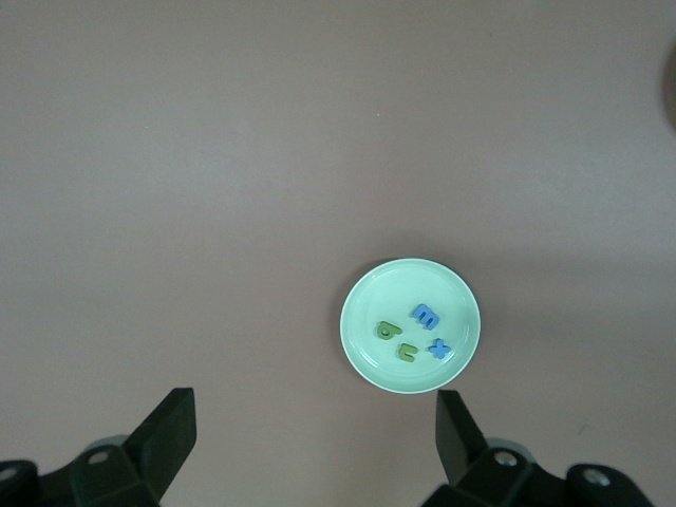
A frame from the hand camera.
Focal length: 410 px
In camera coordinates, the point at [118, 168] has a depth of 0.586 m.
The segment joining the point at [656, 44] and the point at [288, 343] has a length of 0.668 m.
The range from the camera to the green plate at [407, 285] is 0.600 m.
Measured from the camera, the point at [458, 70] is 0.567 m away.
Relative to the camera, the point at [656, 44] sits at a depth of 0.562 m.
